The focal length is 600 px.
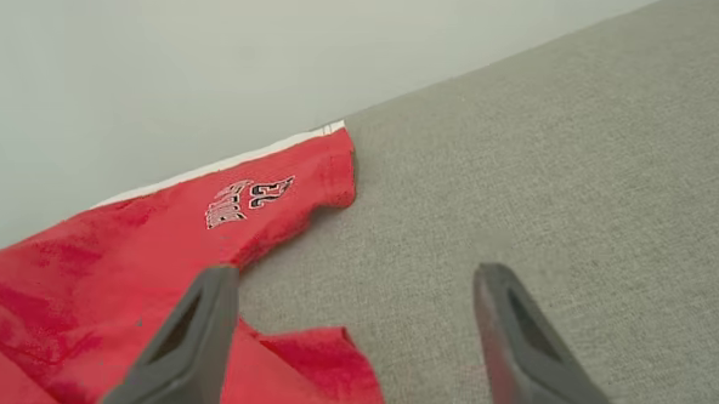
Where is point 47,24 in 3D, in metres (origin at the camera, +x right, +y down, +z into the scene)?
(-0.302, -0.171, 0.581)

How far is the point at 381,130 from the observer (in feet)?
1.371

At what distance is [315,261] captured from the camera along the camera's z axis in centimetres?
31.3

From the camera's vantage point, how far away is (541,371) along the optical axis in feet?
0.265

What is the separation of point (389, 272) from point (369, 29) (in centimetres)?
37.1

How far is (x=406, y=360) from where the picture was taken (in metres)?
0.242

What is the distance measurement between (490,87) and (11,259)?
0.324 m

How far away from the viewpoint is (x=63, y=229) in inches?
15.24

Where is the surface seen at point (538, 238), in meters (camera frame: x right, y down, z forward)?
(0.081, 0.017, 0.270)

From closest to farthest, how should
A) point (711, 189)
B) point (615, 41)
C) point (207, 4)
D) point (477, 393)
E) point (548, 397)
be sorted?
point (548, 397), point (477, 393), point (711, 189), point (615, 41), point (207, 4)

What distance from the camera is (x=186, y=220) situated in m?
0.385

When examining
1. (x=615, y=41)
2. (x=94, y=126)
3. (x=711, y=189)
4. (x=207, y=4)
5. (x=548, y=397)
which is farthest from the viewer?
(x=94, y=126)

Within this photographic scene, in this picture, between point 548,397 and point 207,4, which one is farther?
point 207,4

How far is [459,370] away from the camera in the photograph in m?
0.231

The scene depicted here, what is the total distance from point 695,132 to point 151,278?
0.993 ft

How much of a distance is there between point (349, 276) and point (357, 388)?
0.073 metres

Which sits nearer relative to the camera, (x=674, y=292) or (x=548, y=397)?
(x=548, y=397)

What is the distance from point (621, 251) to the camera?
0.248 meters

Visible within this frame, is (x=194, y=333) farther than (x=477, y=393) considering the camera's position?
No

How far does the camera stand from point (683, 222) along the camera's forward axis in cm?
24.9

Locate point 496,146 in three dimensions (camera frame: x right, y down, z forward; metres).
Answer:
(0.078, -0.032, 0.343)

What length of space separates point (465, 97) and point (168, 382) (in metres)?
0.366

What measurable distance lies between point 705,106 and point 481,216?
13.4 cm
